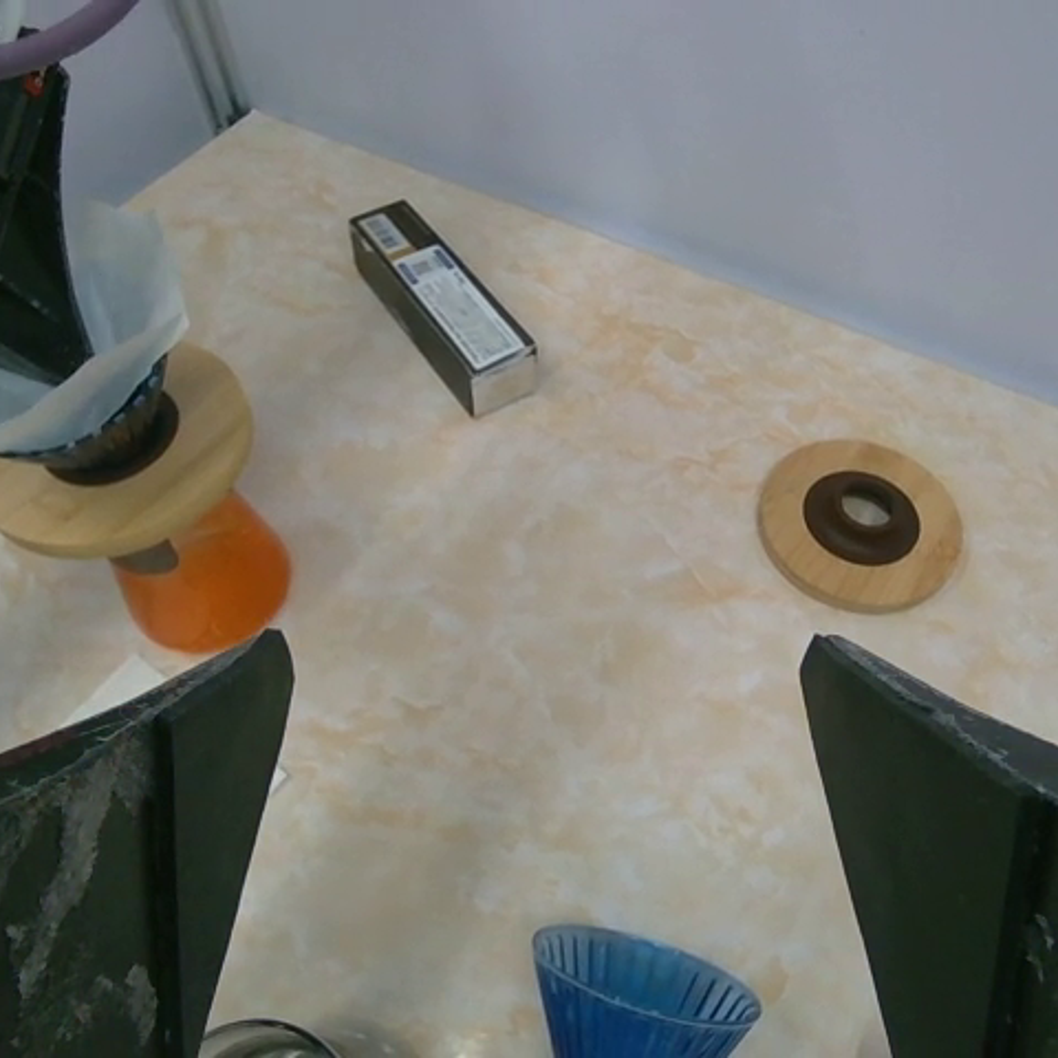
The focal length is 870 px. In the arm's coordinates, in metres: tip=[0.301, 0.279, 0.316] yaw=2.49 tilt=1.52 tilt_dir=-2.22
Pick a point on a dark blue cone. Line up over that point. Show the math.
Dark blue cone: pixel (596, 1001)
Spot straight below the gripper: (551, 959)
Offset right in the picture ~ 0.017 m
Offset up in the picture ~ -0.021 m
Picture right, in the arm's axes = (cos(yaw), sin(yaw)) = (cos(2.49), sin(2.49)) = (-0.795, 0.606)
Picture up, in the arm's axes = (-sin(yaw), cos(yaw)) = (-0.606, -0.795)
Move = offset right * picture right + offset up * picture up = 0.017 * (-0.795, 0.606) + (-0.021) * (-0.606, -0.795) = (-0.001, 0.027) m
New position = tip + move = (0.301, 0.279) + (-0.001, 0.027) = (0.300, 0.306) m
Distance to move = sqrt((-0.001)**2 + 0.027**2) = 0.027 m
Lined up already (within 0.02 m)? 0.027 >= 0.02, so no
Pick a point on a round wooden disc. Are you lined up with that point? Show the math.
Round wooden disc: pixel (873, 589)
Spot straight below the gripper: (551, 959)
Offset right in the picture ~ 0.182 m
Offset up in the picture ~ 0.197 m
Picture right, in the arm's axes = (cos(yaw), sin(yaw)) = (cos(2.49), sin(2.49)) = (-0.795, 0.606)
Picture up, in the arm's axes = (-sin(yaw), cos(yaw)) = (-0.606, -0.795)
Move = offset right * picture right + offset up * picture up = 0.182 * (-0.795, 0.606) + 0.197 * (-0.606, -0.795) = (-0.264, -0.046) m
New position = tip + move = (0.301, 0.279) + (-0.264, -0.046) = (0.037, 0.233) m
Distance to move = sqrt((-0.264)**2 + (-0.046)**2) = 0.268 m
Lined up (within 0.02 m)? 0.268 >= 0.02, so no
